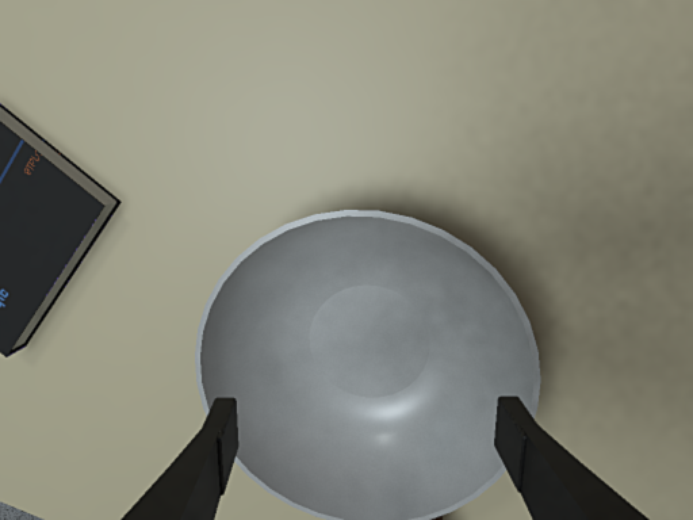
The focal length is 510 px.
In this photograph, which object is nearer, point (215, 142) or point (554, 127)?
point (554, 127)

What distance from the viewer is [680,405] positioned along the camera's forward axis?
0.296 m

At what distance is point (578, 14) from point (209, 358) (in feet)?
0.852

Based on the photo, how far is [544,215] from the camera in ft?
0.917

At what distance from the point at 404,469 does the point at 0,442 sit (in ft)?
0.968

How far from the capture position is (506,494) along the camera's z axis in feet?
1.069

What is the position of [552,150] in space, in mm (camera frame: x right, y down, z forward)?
(110, -58, 271)

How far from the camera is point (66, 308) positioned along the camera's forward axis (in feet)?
1.101

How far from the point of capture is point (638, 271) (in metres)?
0.280

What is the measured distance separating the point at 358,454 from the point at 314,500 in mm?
37

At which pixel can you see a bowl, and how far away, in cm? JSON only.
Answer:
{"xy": [366, 364], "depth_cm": 31.2}

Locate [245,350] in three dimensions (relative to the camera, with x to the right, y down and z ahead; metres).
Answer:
(-0.059, 0.053, 0.298)

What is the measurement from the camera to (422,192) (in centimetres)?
28.5

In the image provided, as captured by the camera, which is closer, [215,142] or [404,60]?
[404,60]

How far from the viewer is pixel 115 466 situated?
0.363 metres

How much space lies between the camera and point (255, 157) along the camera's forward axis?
0.293 meters

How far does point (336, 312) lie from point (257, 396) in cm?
6.9

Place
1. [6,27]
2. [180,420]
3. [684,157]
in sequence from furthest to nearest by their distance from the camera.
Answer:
[180,420] > [6,27] > [684,157]
